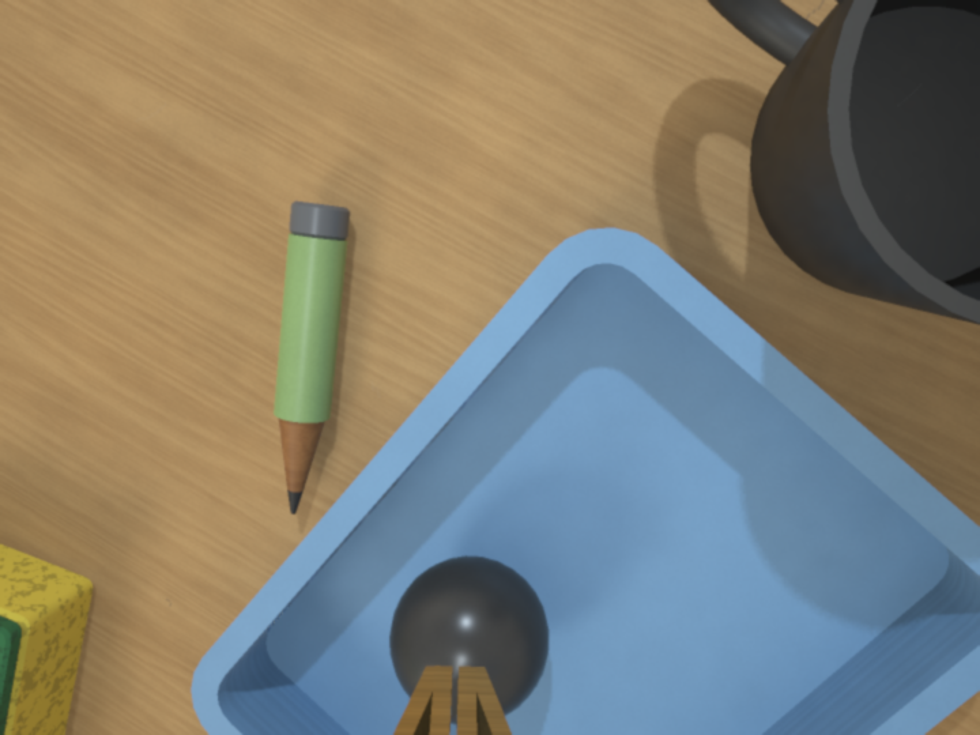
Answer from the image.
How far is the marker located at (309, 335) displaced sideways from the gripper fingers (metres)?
0.042 left
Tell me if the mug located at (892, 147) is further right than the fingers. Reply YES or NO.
YES
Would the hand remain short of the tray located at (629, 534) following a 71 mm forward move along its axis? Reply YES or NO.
YES
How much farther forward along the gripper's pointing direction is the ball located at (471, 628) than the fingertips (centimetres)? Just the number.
6.0
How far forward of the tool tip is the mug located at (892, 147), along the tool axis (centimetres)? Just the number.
9.7
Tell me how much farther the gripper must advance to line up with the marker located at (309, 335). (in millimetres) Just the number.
107
